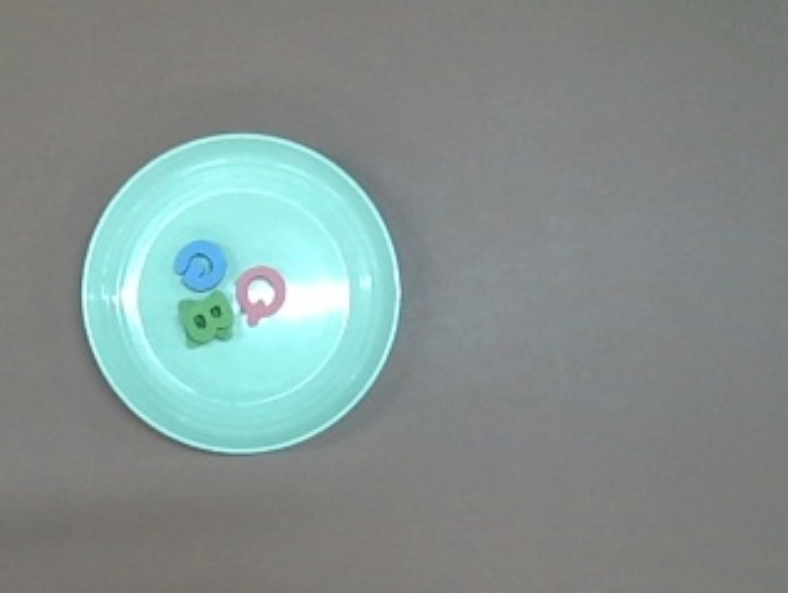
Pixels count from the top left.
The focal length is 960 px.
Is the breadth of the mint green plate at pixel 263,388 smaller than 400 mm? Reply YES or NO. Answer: YES
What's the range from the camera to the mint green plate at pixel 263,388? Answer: Roughly 61.6 cm
